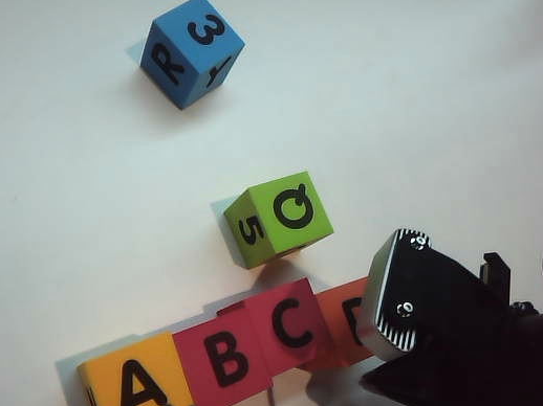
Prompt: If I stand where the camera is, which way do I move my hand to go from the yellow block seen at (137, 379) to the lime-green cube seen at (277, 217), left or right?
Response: right

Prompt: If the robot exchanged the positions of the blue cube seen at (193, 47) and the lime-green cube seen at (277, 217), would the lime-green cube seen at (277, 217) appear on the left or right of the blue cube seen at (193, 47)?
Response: left

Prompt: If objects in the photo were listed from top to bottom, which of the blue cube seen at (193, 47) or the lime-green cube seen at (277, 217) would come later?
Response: the lime-green cube

